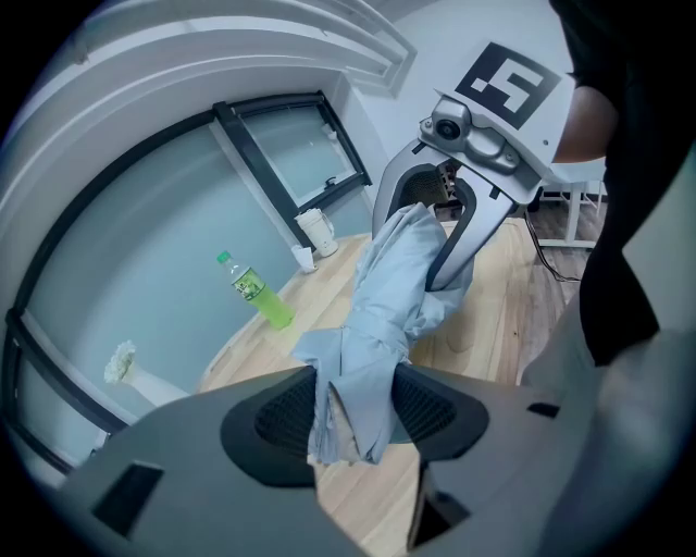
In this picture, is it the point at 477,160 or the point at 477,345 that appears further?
the point at 477,345

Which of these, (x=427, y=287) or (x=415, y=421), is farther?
(x=427, y=287)

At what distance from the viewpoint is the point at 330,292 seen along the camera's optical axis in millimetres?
437

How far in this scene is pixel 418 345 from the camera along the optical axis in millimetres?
218

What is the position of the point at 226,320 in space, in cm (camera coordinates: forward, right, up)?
(79.8, -69.3, -22.6)

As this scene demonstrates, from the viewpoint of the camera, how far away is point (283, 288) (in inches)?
24.30

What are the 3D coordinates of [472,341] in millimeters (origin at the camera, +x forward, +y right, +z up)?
(179, 164, -80)

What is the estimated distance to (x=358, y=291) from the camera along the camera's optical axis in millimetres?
122

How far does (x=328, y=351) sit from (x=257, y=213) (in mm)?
1052

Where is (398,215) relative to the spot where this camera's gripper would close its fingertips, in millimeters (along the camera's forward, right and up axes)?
(17, 34, 107)

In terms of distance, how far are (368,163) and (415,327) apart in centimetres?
160.6

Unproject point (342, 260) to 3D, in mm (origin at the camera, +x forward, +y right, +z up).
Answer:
(550, -21, 69)

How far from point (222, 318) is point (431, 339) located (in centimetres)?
101.4

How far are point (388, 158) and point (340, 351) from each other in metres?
1.538

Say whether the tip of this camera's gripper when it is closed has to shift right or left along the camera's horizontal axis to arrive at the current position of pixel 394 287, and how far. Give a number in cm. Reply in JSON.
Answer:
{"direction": "right", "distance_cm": 2.4}

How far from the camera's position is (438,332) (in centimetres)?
21.6

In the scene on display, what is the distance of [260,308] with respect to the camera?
0.371 meters

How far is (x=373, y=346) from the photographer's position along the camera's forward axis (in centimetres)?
10.1

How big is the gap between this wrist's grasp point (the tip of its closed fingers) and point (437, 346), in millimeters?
152

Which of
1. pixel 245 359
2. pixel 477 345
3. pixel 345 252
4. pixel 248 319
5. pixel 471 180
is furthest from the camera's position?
pixel 248 319

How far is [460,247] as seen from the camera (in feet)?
0.350

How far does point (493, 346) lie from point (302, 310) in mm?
412

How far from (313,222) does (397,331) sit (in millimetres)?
545

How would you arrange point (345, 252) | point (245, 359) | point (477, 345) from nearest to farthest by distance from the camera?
point (477, 345) < point (245, 359) < point (345, 252)

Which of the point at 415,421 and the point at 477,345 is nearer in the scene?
the point at 415,421

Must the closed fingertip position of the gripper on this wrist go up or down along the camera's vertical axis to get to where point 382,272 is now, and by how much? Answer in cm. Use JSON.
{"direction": "up", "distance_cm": 6.0}

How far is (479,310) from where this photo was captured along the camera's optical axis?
204mm
